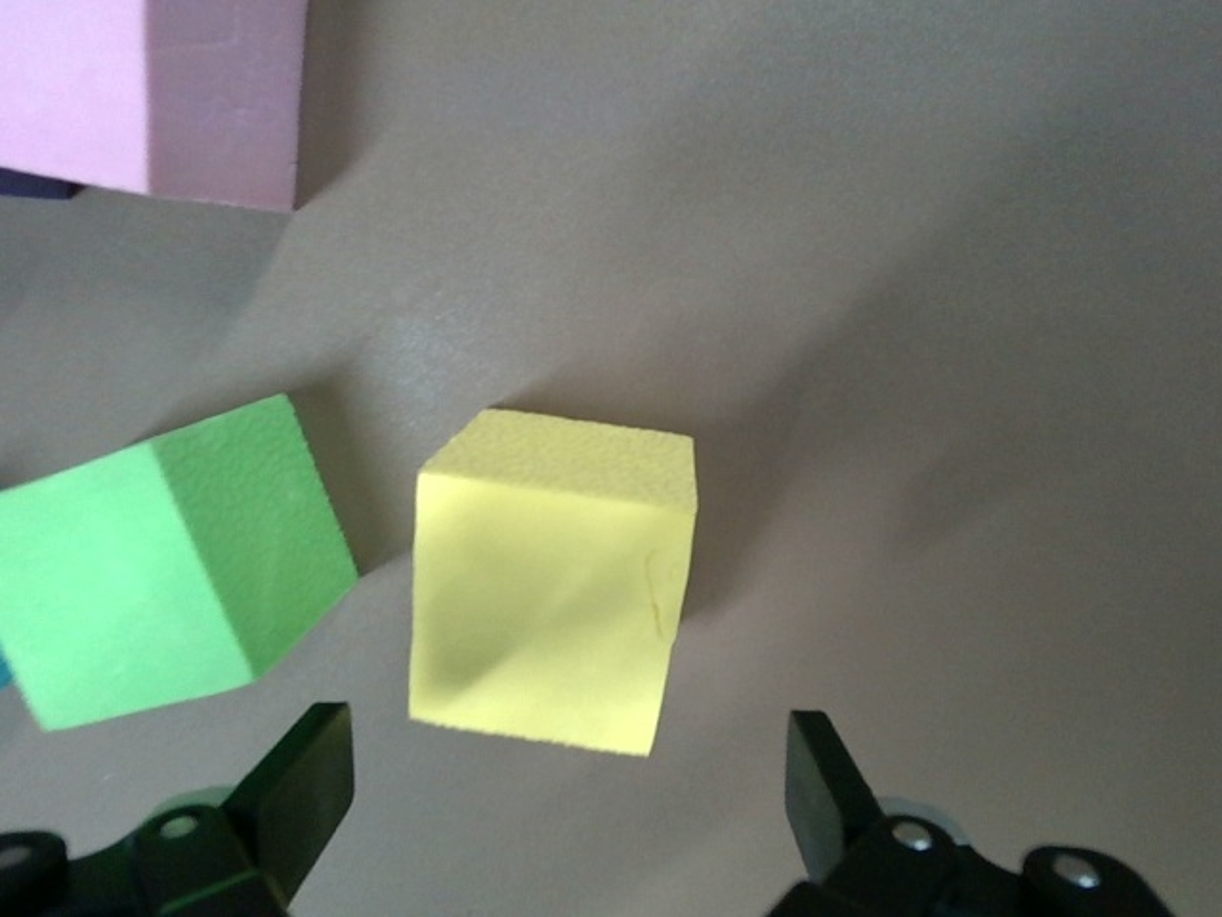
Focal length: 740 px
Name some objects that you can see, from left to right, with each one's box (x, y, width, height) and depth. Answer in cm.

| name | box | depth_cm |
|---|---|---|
| pink foam block | [0, 0, 307, 210] | 15.4 |
| green foam block | [0, 395, 357, 335] | 16.6 |
| yellow foam block | [409, 409, 288, 346] | 16.0 |

